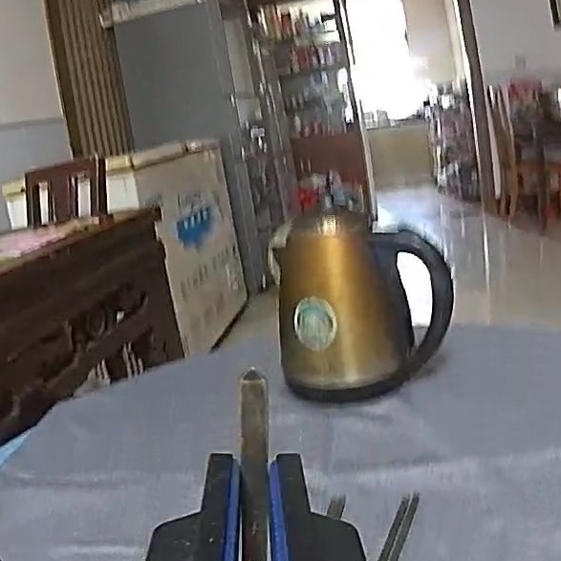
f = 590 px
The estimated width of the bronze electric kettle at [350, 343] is 193 millimetres.
